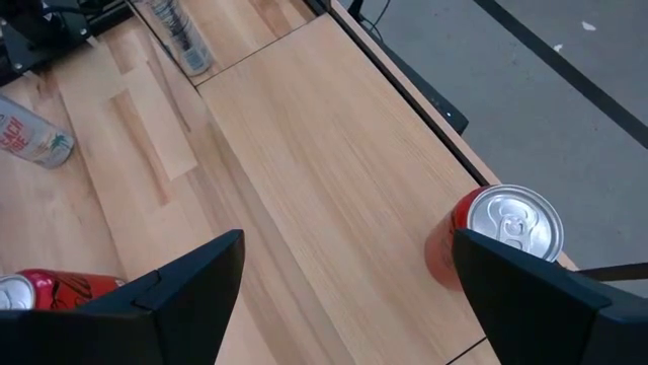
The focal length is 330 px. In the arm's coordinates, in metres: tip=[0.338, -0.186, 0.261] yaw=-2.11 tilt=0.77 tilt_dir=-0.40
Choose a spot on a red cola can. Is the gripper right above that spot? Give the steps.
Red cola can: at (34, 289)
Going straight down, the gripper lands at: (362, 294)
Offset right in the picture: about -0.264 m
Offset up in the picture: about -0.002 m
Picture right, in the arm's axes = (cos(yaw), sin(yaw)) = (cos(-2.11), sin(-2.11)) = (-0.513, -0.858)
Picture up, in the arm's axes = (-sin(yaw), cos(yaw)) = (0.858, -0.513)
Move = offset right * picture right + offset up * picture up = -0.264 * (-0.513, -0.858) + (-0.002) * (0.858, -0.513) = (0.134, 0.228) m
New position = tip + move = (0.338, -0.186) + (0.134, 0.228) = (0.472, 0.042) m
Length of the move = sqrt(0.134^2 + 0.228^2) = 0.264 m
Lined up (within 0.02 m)? 0.264 >= 0.02, so no
